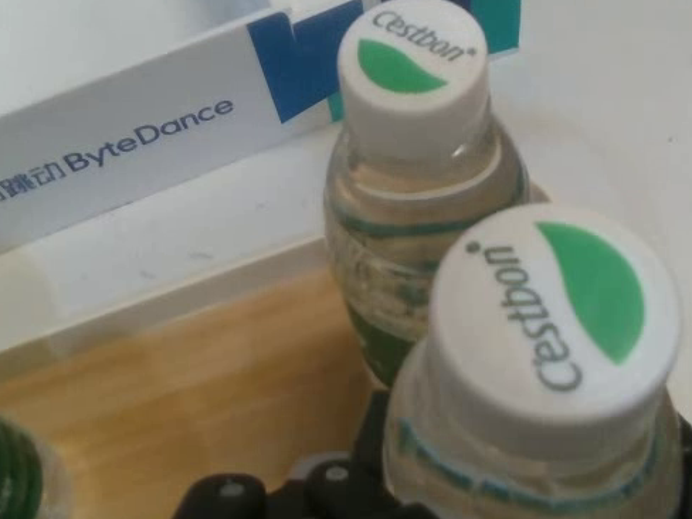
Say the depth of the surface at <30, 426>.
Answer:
about 0.353 m
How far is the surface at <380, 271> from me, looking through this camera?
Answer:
about 0.216 m
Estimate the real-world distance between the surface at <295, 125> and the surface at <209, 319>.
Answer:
about 0.104 m
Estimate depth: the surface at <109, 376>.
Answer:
about 0.361 m
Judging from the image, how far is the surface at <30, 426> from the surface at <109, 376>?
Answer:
about 0.036 m
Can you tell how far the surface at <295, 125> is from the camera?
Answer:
about 0.408 m
